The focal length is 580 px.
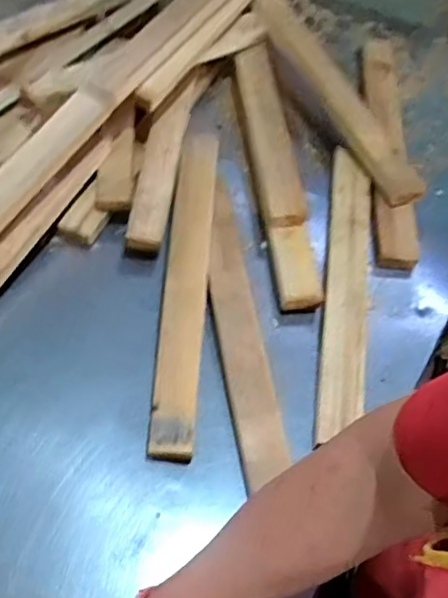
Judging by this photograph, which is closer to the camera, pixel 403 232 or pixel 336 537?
pixel 336 537

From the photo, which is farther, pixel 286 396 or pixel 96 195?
pixel 96 195

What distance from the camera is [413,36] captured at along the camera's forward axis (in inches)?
50.60

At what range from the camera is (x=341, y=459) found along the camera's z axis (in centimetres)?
36.4

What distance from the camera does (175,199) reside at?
91.4 centimetres

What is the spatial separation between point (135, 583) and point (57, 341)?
1.076ft

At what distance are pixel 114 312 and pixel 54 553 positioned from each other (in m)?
0.323

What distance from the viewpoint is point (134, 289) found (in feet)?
2.594

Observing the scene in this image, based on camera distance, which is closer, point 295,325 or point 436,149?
point 295,325

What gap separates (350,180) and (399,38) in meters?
0.481

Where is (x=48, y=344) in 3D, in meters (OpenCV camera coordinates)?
(-0.226, 0.060, 0.732)

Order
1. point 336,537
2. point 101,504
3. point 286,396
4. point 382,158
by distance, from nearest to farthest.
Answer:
point 336,537 → point 101,504 → point 286,396 → point 382,158

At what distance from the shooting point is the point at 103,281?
80.1 centimetres

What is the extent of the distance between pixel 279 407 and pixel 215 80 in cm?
66.7

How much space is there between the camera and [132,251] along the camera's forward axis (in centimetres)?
82.5

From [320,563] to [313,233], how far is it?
1.922 feet

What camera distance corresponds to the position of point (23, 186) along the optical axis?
2.571 ft

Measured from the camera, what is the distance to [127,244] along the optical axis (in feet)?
2.714

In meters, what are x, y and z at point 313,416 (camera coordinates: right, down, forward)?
(0.105, 0.141, 0.687)

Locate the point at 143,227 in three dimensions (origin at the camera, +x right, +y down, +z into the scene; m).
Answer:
(-0.116, -0.092, 0.854)

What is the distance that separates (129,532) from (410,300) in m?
0.498

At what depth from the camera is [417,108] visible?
44.41 inches

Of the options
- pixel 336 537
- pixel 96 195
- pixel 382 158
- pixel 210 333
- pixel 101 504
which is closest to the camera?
pixel 336 537
